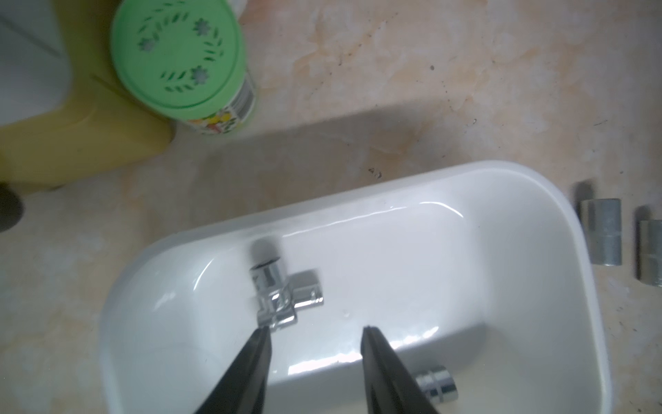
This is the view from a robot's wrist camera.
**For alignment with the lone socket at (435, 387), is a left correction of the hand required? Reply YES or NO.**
NO

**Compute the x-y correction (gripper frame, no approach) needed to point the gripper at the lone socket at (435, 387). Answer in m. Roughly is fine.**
0.09 m to the right and 0.10 m down

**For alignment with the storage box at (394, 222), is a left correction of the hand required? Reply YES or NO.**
NO

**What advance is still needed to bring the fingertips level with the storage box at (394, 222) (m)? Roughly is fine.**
0.09 m

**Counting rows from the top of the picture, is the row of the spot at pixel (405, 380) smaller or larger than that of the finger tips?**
larger

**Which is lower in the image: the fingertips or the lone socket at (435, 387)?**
the lone socket at (435, 387)

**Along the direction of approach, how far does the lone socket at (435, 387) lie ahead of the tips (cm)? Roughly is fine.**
4 cm

